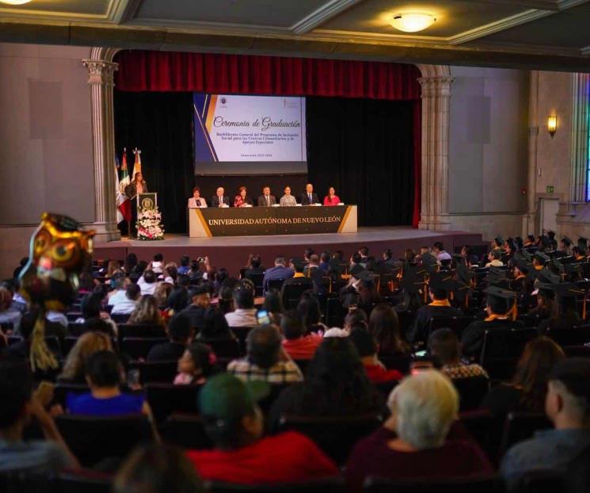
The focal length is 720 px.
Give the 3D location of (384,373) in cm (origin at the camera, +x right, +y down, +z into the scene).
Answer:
(47, 66, 374)

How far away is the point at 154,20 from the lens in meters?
7.93

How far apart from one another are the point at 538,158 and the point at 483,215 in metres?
1.95

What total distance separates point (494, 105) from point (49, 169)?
34.3ft

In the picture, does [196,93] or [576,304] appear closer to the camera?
[576,304]

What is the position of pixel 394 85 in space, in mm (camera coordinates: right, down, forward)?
(2369, -3825, 17000)

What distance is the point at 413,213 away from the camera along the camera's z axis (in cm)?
1834

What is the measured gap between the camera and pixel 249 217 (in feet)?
49.1

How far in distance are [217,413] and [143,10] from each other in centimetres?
633

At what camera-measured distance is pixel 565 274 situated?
28.9ft

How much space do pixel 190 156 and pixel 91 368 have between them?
48.1 feet

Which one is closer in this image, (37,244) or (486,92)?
(37,244)

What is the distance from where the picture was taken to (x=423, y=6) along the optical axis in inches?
299

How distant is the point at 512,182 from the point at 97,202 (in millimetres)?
10012

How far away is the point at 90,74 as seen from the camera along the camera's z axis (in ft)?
45.5

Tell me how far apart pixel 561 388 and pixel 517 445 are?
286 millimetres

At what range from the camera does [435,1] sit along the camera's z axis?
7336 millimetres

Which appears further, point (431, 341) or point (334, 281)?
point (334, 281)

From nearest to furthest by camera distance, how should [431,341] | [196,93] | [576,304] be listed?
[431,341] → [576,304] → [196,93]

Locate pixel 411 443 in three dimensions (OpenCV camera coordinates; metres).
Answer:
(0.36, 0.61, 2.21)

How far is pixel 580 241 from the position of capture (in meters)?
11.8

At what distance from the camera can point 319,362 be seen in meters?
3.03

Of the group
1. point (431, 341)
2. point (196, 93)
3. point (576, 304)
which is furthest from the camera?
point (196, 93)
